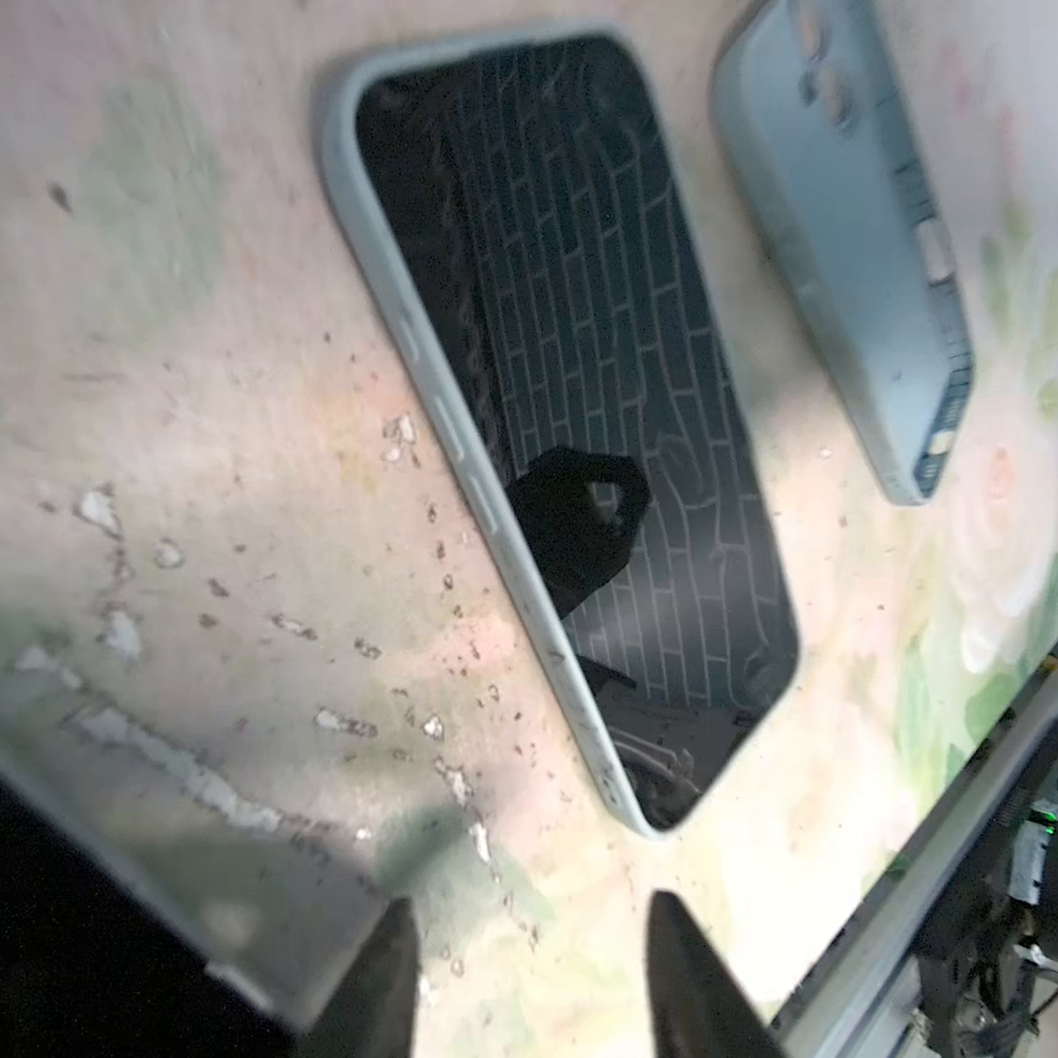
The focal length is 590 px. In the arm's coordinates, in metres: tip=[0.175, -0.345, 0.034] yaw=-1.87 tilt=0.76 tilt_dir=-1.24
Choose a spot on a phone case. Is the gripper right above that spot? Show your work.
Phone case: pixel (419, 349)
Where the gripper would land: (448, 862)
Offset right in the image ≈ -0.009 m
Offset up in the image ≈ 0.085 m
Image right, in the arm's axes = (cos(yaw), sin(yaw)) = (cos(-1.87), sin(-1.87)) = (-0.295, -0.956)
Image up, in the arm's axes = (-sin(yaw), cos(yaw)) = (0.956, -0.295)
Move = offset right × image right + offset up × image up = -0.009 × (-0.295, -0.956) + 0.085 × (0.956, -0.295) = (0.084, -0.016) m
New position = tip + move = (0.175, -0.345) + (0.084, -0.016) = (0.259, -0.361) m
Length of the move = √(0.084² + (-0.016)²) = 0.086 m
Lined up (within 0.02 m)? 0.086 ≥ 0.02, so no
